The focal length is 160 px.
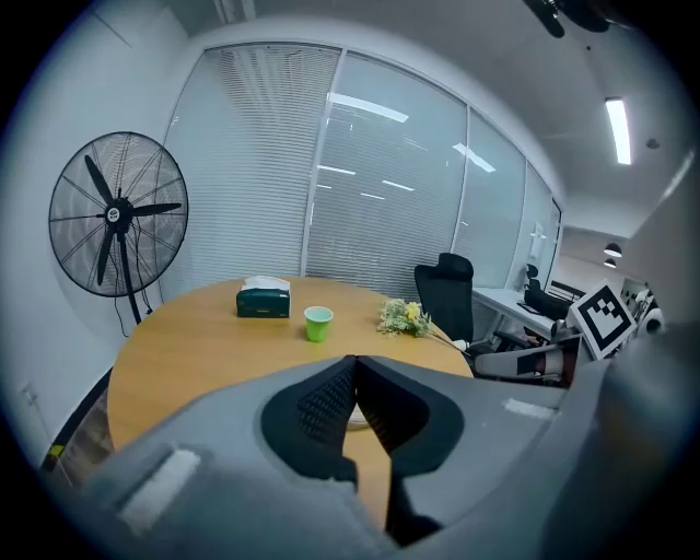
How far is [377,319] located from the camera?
58.0cm

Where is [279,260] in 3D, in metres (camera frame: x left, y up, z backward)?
(0.431, 0.099, -0.931)

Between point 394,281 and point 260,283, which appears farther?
point 394,281

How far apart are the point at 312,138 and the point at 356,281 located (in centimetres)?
92.1

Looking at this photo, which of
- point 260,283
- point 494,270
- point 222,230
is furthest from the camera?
point 494,270

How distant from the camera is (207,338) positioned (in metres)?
0.32

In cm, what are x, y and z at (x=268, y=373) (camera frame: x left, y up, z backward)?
(16.8, -19.4, -28.4)

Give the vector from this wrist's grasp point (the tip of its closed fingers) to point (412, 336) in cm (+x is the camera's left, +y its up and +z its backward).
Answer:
(-19.1, -14.0, -39.7)

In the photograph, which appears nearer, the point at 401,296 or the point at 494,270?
the point at 401,296

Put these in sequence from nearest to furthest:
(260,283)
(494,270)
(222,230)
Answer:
(260,283), (222,230), (494,270)

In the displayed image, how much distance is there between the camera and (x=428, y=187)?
1012 millimetres

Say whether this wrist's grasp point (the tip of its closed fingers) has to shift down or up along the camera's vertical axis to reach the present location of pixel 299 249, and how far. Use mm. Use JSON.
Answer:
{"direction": "up", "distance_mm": 217}

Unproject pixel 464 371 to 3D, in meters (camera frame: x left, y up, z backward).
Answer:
(-0.303, -0.255, -0.362)

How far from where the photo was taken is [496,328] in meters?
1.74

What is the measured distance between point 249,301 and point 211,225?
0.72 metres

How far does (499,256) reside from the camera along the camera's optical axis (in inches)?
54.64

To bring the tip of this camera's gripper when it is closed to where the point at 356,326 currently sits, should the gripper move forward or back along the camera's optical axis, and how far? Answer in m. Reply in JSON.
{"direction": "forward", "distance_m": 0.409}

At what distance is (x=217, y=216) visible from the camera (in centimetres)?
76.2

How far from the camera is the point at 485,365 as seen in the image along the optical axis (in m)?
0.14

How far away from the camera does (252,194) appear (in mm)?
784

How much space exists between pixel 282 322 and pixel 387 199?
921 mm

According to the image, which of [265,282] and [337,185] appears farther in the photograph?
[337,185]

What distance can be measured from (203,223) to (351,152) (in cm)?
96.8

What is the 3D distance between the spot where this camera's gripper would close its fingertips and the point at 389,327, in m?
0.42

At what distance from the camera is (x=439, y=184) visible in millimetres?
1020

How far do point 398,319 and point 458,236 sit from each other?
1096mm

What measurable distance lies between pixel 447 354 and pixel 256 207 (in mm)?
1102
